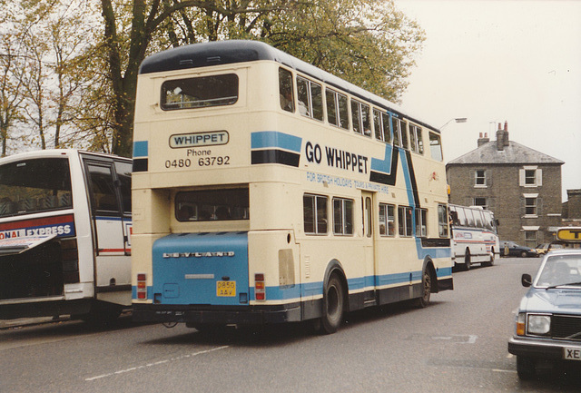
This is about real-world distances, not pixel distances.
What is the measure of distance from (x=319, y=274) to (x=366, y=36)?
1829cm

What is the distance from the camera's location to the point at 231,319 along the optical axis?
10492 mm

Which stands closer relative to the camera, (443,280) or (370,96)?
(370,96)

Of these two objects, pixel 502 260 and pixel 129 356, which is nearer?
pixel 129 356

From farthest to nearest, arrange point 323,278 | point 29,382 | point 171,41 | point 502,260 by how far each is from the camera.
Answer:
point 502,260, point 171,41, point 323,278, point 29,382

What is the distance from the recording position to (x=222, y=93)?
10852 mm

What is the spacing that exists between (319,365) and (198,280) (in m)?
2.80

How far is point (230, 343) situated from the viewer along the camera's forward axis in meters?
11.0

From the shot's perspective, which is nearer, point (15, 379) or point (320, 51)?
point (15, 379)

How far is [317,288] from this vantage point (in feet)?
37.8

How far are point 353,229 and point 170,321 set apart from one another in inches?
158

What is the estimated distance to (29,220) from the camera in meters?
12.4

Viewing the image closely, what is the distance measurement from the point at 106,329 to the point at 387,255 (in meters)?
5.73

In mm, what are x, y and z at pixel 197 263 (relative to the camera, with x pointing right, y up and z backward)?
(-1393, -1006, -10812)

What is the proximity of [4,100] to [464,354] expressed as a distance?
28857 millimetres

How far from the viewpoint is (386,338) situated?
11.3 metres

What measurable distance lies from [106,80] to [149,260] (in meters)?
15.7

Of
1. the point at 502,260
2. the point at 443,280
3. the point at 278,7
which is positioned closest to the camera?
the point at 443,280

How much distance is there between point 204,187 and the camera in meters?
11.2

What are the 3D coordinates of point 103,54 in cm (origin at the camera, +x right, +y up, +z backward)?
(-610, 464, -2352)

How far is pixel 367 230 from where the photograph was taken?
1396 cm

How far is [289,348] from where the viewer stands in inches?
409

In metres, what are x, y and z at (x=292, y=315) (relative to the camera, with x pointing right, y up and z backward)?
(0.03, -1.75, -10.62)
